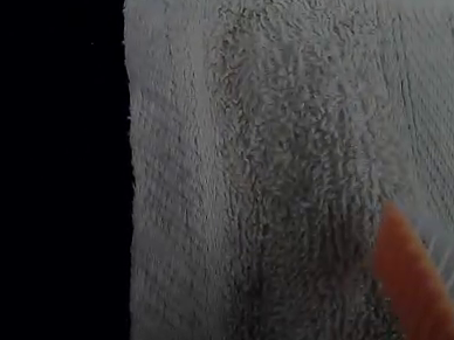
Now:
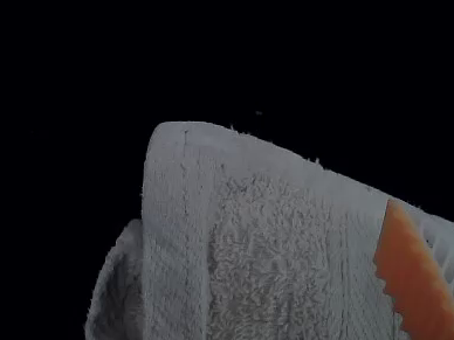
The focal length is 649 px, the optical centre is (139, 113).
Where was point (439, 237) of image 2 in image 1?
on the gripper
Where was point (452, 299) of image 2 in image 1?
on the gripper
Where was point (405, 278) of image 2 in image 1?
on the gripper
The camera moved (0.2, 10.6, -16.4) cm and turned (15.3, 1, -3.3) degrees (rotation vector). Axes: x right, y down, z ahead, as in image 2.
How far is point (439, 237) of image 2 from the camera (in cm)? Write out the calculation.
Same point in image 1: it moves with the camera, so can't triangulate
Estimated depth ≈ 9.5 cm
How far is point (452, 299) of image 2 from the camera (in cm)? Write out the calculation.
Same point in image 1: it moves with the camera, so can't triangulate
Estimated depth ≈ 8.6 cm
